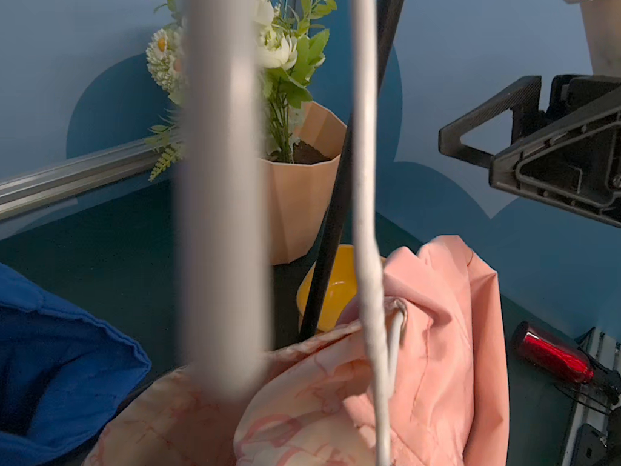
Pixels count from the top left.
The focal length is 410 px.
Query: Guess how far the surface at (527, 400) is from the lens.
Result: 526 millimeters.
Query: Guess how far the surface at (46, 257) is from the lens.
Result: 554 millimeters.
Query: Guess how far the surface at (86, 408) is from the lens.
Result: 188 millimeters.
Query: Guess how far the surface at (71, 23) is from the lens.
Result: 531 millimeters.
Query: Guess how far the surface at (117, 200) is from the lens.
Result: 650 millimeters.
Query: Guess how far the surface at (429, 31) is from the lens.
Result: 626 millimeters.
